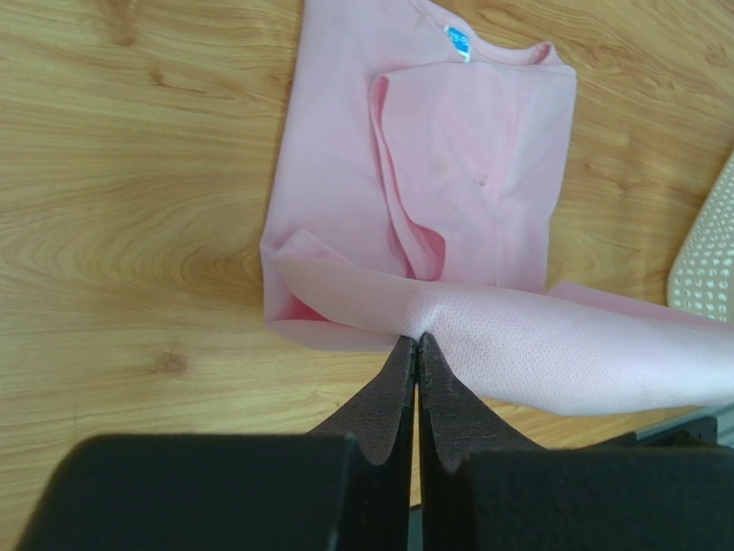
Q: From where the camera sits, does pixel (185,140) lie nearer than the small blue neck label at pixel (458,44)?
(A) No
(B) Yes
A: B
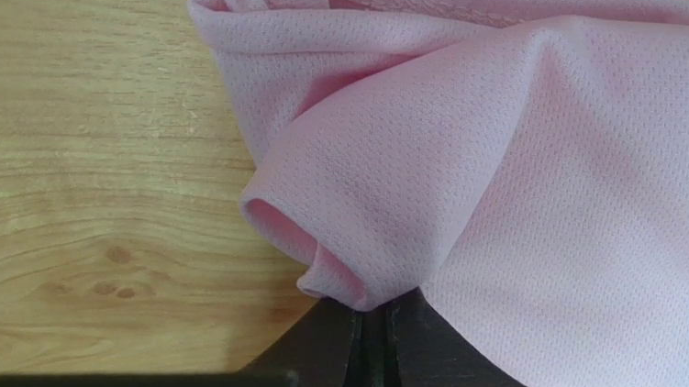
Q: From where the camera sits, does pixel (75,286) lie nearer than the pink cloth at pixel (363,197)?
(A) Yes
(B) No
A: B
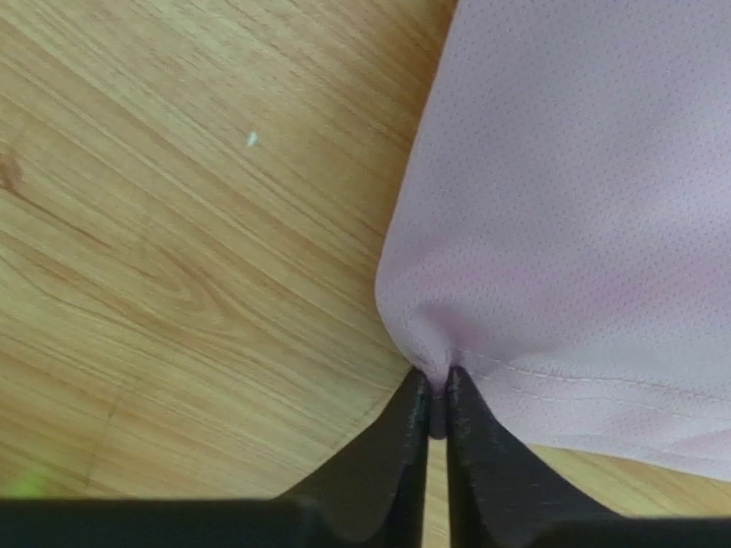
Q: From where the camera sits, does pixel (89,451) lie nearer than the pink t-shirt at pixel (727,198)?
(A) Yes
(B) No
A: B
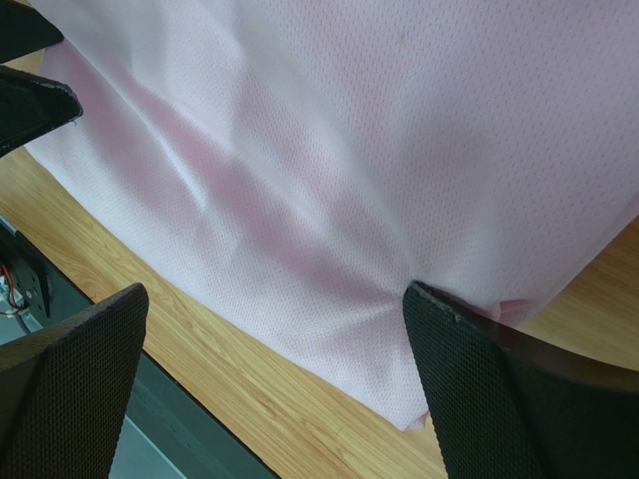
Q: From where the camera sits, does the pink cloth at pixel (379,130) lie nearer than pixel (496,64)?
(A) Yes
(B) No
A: B
